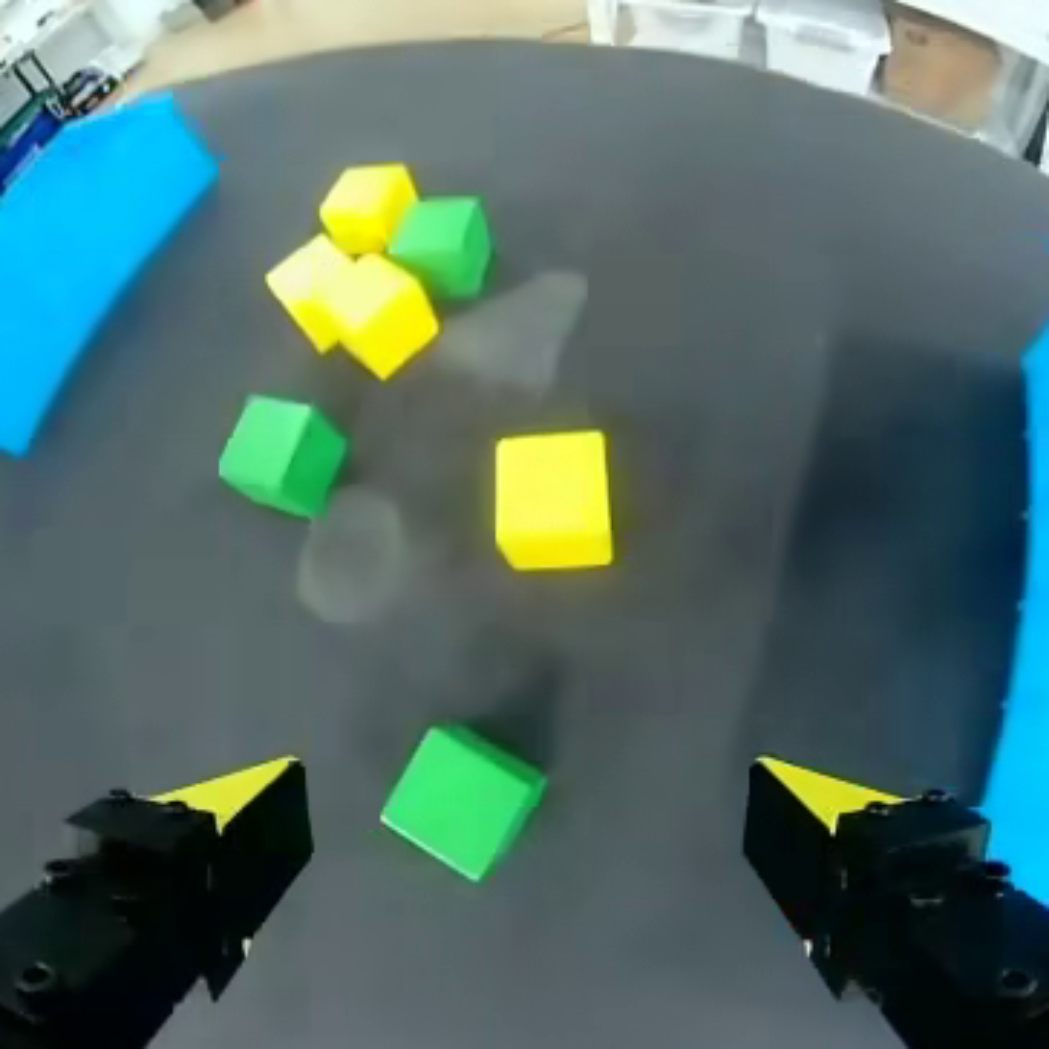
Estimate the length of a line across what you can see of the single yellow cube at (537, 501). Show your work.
Actual size ≈ 3.1 cm
Endpoints: (493, 503), (608, 499)
Apparent size = √((608 − 493)² + (503 − 499)²) = 115 px
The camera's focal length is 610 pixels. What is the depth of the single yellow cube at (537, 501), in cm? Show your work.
Distance from the camera = focal length × actual size / apparent size = 610 × 3.1 / 115 = 16.4 cm
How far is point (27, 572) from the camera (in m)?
0.220
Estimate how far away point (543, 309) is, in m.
0.217
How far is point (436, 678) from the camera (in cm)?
18.0
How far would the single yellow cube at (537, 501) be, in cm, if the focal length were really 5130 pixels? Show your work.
Distance from the camera = focal length × actual size / apparent size = 5130 × 3.1 / 115 = 138.3 cm
